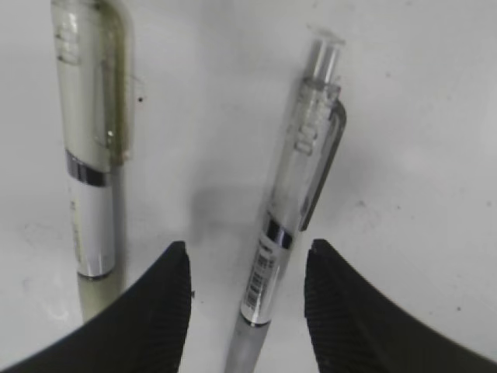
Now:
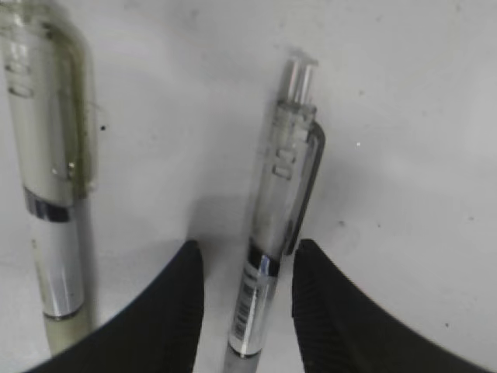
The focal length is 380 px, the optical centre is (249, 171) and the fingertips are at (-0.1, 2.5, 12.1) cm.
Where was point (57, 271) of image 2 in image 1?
[92, 233]
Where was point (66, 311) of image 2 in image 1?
[98, 273]
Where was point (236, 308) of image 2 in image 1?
[250, 278]
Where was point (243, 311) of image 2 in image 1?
[256, 281]
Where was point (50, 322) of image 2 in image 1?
[83, 281]
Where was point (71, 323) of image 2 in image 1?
[103, 285]
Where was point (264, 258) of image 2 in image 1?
[279, 230]
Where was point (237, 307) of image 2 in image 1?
[250, 277]
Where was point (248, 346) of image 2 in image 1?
[259, 315]
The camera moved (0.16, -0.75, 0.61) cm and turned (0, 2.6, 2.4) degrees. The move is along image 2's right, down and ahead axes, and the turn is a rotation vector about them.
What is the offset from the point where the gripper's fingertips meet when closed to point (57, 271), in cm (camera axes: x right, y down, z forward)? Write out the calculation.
Match in image 1: (92, 233)
Lens distortion: small
With the camera's turn undone = (92, 233) rotated by (0, -2.6, -2.4) degrees = (74, 241)
Disparity in y = 241 - 271 = -30 px
Pixels from centre = 241 - 171 = 70 px
Depth = (focal length · move down - pixels from centre · move ahead) / disparity = (380 · (-0.75) - 70 · 0.61) / (-30) = (-285 - 42.7) / (-30) = -327.7 / (-30) = 10.9 cm
Right of the camera = (x - centre x) · depth / focal length = (57 - 249) · 10.9 / 380 = -5.5 cm
Down from the camera = (y - centre y) · depth / focal length = (271 - 171) · 10.9 / 380 = 2.9 cm
From the fingertips = (right, down, depth) - fingertips = (-5.5, 2.9, 10.9) - (-0.1, 2.5, 12.1) = (-5.4, 0.4, -1.2) cm
Would closing now pinch that exact spot? no
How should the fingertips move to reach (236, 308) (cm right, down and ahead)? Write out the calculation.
Match in image 1: (250, 278)
Lens distortion: small
With the camera's turn undone = (250, 278) rotated by (0, -2.6, -2.4) degrees = (237, 278)
Disparity in y = 278 - 308 = -30 px
Pixels from centre = 278 - 171 = 107 px
Depth = (focal length · move down - pixels from centre · move ahead) / disparity = (380 · (-0.75) - 107 · 0.61) / (-30) = (-285 - 65.27) / (-30) = -350.27 / (-30) = 11.7 cm
Right of the camera = (x - centre x) · depth / focal length = (236 - 249) · 11.7 / 380 = -0.4 cm
Down from the camera = (y - centre y) · depth / focal length = (308 - 171) · 11.7 / 380 = 4.2 cm
From the fingertips = (right, down, depth) - fingertips = (-0.4, 4.2, 11.7) - (-0.1, 2.5, 12.1) = (-0.3, 1.7, -0.4) cm
Would closing now pinch that exact spot? maybe
